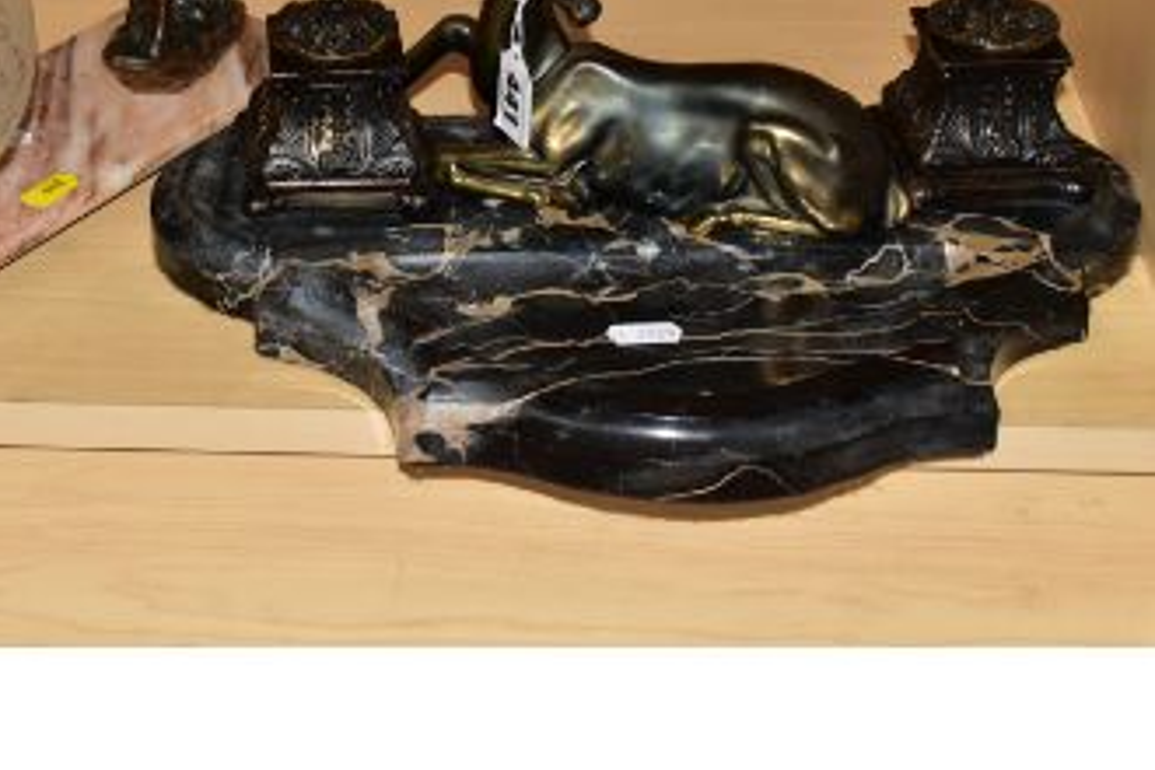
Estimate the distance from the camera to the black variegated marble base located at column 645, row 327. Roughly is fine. About 5 feet.
